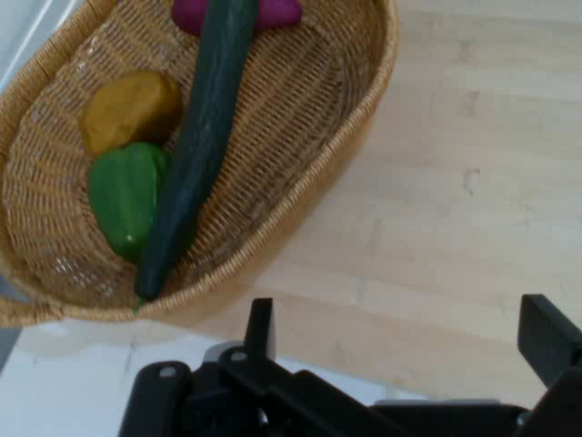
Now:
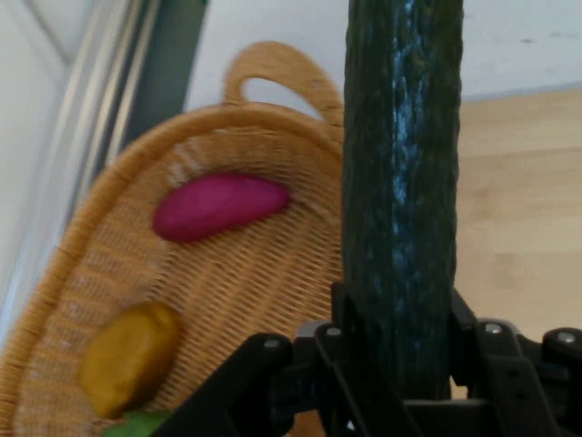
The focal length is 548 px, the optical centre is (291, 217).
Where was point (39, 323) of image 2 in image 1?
[53, 66]
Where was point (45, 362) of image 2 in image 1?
[47, 109]
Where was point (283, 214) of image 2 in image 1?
[292, 32]
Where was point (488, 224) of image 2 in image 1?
[464, 66]
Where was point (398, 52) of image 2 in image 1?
out of view
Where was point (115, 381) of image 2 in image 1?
[120, 122]
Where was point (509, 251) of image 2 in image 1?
[476, 87]
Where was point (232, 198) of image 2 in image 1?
out of view
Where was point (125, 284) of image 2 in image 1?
[133, 65]
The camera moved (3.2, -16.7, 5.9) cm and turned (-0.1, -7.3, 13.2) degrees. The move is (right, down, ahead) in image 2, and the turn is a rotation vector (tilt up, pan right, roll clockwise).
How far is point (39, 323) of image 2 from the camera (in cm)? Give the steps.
Same point in image 1: (53, 66)
Lens distortion: small
Without the rotation = (53, 66) rotated by (0.1, 7.3, -13.2) degrees = (105, 120)
Disparity in y = 120 - 323 = -203 px
Pixels from centre = 120 - 217 = -97 px
Depth = (focal length * move down - pixels from centre * move ahead) / disparity = (548 * (-16.7) - (-97) * 5.9) / (-203) = (-9151.6 - (-572.3)) / (-203) = -8579.3 / (-203) = 42.3 cm
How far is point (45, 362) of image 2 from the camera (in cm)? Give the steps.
Same point in image 1: (47, 109)
Lens distortion: small
Without the rotation = (47, 109) rotated by (0.1, 7.3, -13.2) degrees = (109, 161)
Disparity in y = 161 - 362 = -201 px
Pixels from centre = 161 - 217 = -56 px
Depth = (focal length * move down - pixels from centre * move ahead) / disparity = (548 * (-16.7) - (-56) * 5.9) / (-201) = (-9151.6 - (-330.4)) / (-201) = -8821.2 / (-201) = 43.9 cm
